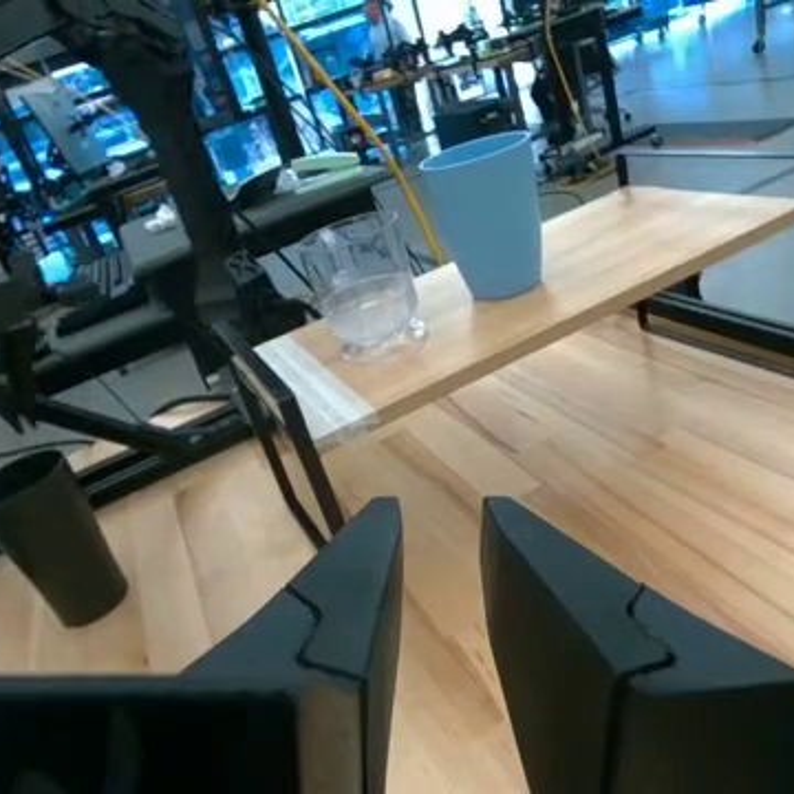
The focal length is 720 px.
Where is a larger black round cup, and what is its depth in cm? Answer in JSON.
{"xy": [45, 530], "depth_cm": 55.2}
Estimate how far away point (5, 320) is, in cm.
49.9
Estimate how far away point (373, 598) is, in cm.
7.2
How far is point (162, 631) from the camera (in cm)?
54.4
